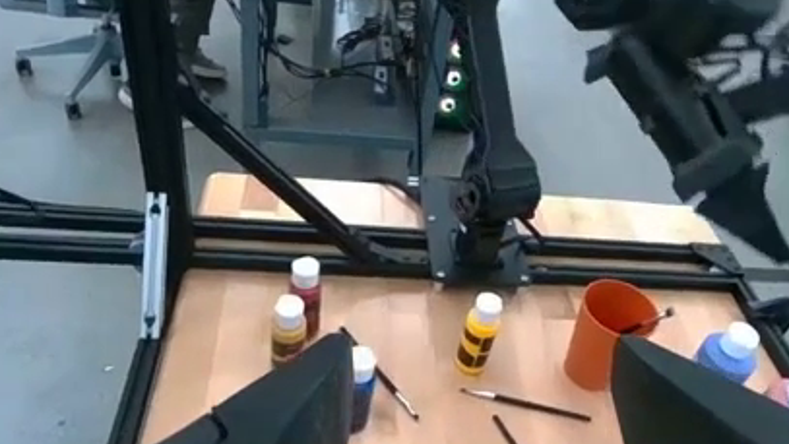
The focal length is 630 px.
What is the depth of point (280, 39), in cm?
282.5
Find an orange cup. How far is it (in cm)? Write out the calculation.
Pixel: (617, 307)
Edge pixels: (594, 389), (628, 286)
Size in the image = √((628 - 594)² + (389 - 286)²) = 108 px
Physical size ≈ 11.9 cm
Depth = focal length · physical size / size in the image = 630 · 11.9 / 108 = 69.4 cm
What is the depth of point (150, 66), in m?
0.567
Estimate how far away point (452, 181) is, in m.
0.897
